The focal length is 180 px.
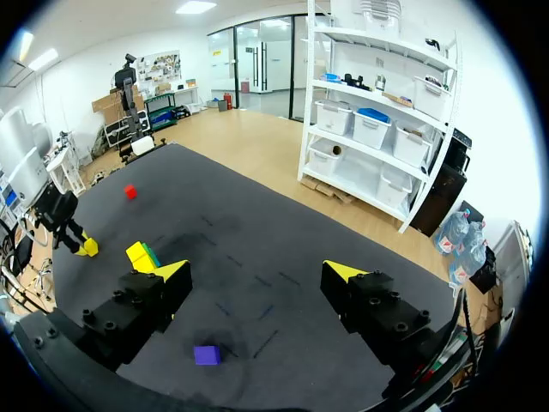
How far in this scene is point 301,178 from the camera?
1.70 m

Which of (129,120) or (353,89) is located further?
(129,120)

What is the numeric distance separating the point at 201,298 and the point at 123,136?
3.15 meters

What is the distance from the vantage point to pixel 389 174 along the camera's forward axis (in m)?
1.22

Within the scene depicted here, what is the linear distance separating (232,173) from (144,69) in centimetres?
396.4

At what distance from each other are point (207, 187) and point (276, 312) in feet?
1.21

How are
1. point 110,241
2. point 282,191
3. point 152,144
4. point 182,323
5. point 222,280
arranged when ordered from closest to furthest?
point 182,323
point 222,280
point 110,241
point 282,191
point 152,144

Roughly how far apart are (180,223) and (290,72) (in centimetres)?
331.3

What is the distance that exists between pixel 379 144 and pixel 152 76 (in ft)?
13.61

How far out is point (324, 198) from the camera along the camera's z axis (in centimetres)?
153.9

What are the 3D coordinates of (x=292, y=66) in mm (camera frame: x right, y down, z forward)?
(503, -2333, 2511)

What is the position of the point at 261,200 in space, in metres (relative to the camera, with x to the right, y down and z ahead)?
(-0.005, 0.000, 0.450)

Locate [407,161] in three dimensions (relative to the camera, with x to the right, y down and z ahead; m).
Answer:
(1.021, -0.271, 0.960)

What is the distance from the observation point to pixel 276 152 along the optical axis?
216.7 cm

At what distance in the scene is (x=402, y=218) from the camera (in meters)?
1.14

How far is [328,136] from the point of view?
1268 millimetres

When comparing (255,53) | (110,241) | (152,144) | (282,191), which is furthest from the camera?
(255,53)

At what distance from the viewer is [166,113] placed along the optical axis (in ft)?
9.71

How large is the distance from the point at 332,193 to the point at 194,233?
1383mm

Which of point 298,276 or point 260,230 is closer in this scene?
point 298,276

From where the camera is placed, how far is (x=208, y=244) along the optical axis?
1.154ft

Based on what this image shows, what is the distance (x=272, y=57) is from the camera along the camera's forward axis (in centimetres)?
268.6
